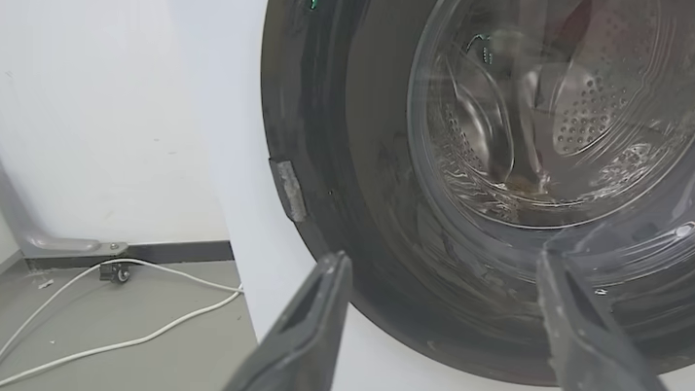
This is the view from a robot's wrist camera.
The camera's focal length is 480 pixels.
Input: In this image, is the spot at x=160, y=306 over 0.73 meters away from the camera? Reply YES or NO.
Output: YES
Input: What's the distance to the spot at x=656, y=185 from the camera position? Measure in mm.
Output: Around 394 millimeters.
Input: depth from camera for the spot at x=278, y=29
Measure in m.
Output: It's about 0.327 meters away.
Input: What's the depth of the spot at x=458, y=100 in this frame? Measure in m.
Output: It's about 0.379 meters away.
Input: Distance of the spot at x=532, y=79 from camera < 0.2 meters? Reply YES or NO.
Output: NO
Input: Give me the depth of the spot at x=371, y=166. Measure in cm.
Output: 36.7 centimeters, roughly.
